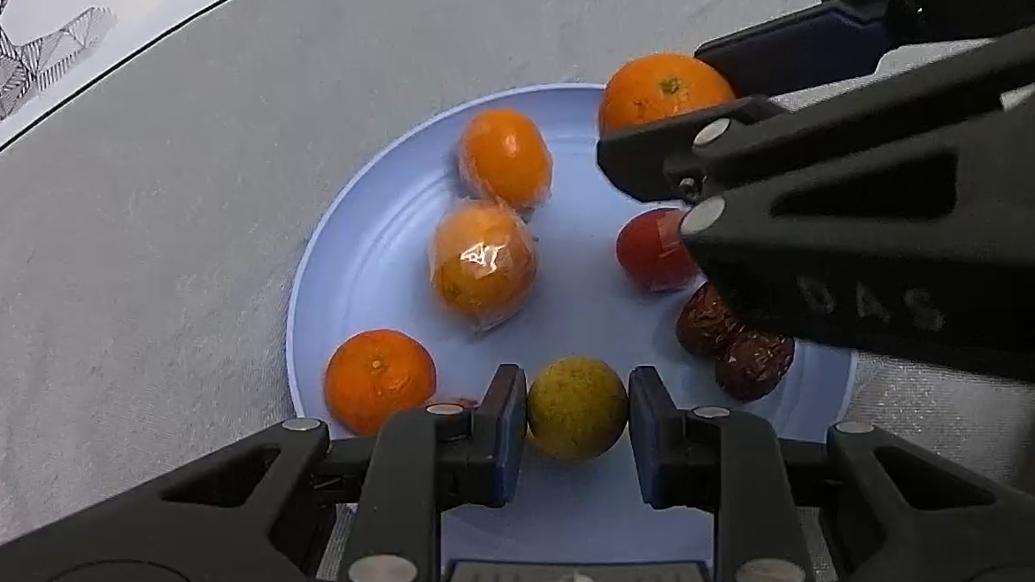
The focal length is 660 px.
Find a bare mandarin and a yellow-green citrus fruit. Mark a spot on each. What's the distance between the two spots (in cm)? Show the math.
Bare mandarin: at (381, 372), depth ~ 20.0 cm
Yellow-green citrus fruit: at (578, 405), depth ~ 14.6 cm
Gap in the image plane ~ 6.4 cm
Depth gap = 20.0 - 14.6 = 5.4 cm
Distance = sqrt(gap in the image plane**2 + depth gap**2) = sqrt(6.4**2 + 5.4**2) = 8.4 cm
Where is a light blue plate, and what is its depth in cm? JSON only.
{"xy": [368, 267], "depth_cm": 24.5}
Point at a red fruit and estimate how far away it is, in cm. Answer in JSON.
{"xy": [650, 252], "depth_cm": 23.1}
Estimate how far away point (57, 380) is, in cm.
21.9
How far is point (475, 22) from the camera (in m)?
0.335
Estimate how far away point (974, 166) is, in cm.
6.2
